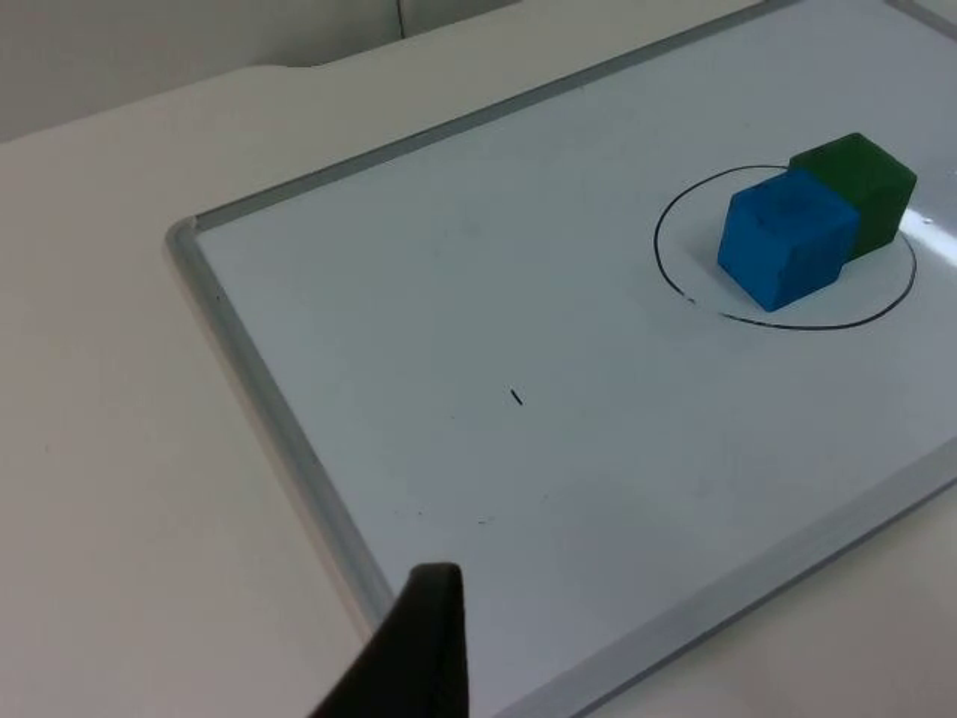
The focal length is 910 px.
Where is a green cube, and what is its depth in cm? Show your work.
Position in the image: (853, 165)
Endpoints: (833, 142), (894, 235)
Span in the image = sqrt((894 - 833)^2 + (235 - 142)^2) = 111 px
True span ≈ 6.5 cm
Depth = focal length * true span / span in the image = 910 * 6.5 / 111 = 53.3 cm
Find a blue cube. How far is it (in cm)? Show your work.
Position in the image: (788, 225)
Endpoints: (740, 193), (833, 280)
Span in the image = sqrt((833 - 740)^2 + (280 - 193)^2) = 127 px
True span ≈ 7.3 cm
Depth = focal length * true span / span in the image = 910 * 7.3 / 127 = 52.3 cm
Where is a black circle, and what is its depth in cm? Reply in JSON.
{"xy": [736, 317], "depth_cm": 51.5}
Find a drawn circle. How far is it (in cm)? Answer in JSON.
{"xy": [875, 283], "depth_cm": 52.6}
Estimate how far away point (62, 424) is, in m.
0.494
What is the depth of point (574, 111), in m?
0.654
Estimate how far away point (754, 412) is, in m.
0.472
